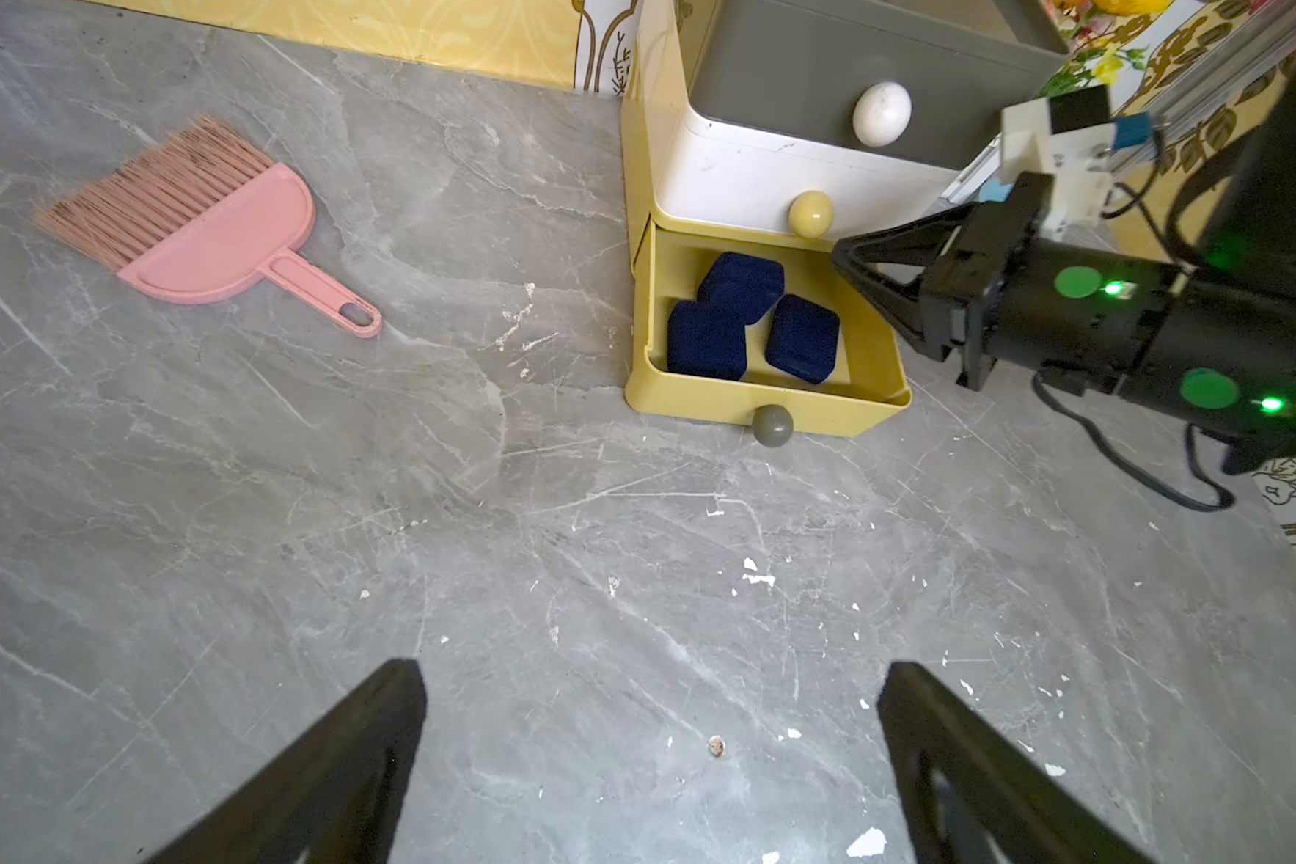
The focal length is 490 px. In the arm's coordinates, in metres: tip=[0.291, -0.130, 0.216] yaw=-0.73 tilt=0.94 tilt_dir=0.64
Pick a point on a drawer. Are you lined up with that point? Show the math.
Drawer: pixel (774, 399)
Going straight down, the gripper lands at: (549, 670)
Gap right in the picture: about 0.139 m
Gap up in the picture: about 0.158 m
Picture right, in the arm's axes = (cos(yaw), sin(yaw)) = (cos(-0.73), sin(-0.73)) = (0.745, -0.667)
Picture up, in the arm's axes = (-sin(yaw), cos(yaw)) = (0.667, 0.745)
Move = gap right * picture right + gap up * picture up = 0.139 * (0.745, -0.667) + 0.158 * (0.667, 0.745) = (0.209, 0.025) m
Target = tip + move = (0.291, -0.130) + (0.209, 0.025) = (0.500, -0.105) m
Distance to move = sqrt(0.209^2 + 0.025^2) = 0.210 m
Lined up (within 0.02 m)? 0.210 >= 0.02, so no
